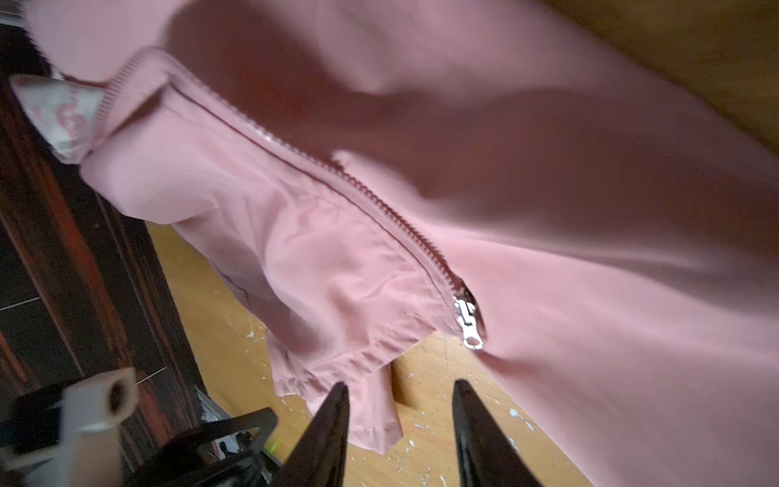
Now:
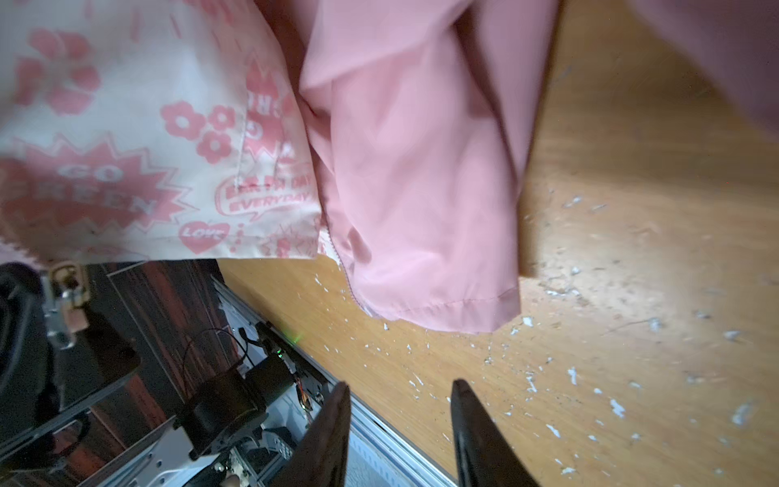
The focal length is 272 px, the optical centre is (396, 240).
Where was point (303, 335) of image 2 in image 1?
[277, 445]
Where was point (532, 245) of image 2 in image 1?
[399, 395]
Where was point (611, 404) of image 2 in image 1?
out of view
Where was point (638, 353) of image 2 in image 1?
hidden
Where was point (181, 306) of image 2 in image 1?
[165, 423]
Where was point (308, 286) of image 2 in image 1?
[277, 404]
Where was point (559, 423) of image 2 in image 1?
out of view
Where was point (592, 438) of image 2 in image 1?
out of view
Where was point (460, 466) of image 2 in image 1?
on the gripper
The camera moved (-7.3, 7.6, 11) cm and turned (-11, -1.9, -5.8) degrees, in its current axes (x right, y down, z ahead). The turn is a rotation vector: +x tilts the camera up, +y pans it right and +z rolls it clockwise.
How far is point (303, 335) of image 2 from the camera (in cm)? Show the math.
In image 1: (277, 445)
Lens distortion: small, but non-square pixels can throw off triangulation
Depth by eye: about 41.3 cm
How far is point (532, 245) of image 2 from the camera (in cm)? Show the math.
In image 1: (399, 395)
Lens distortion: small, but non-square pixels can throw off triangulation
Depth by eye: about 14.7 cm
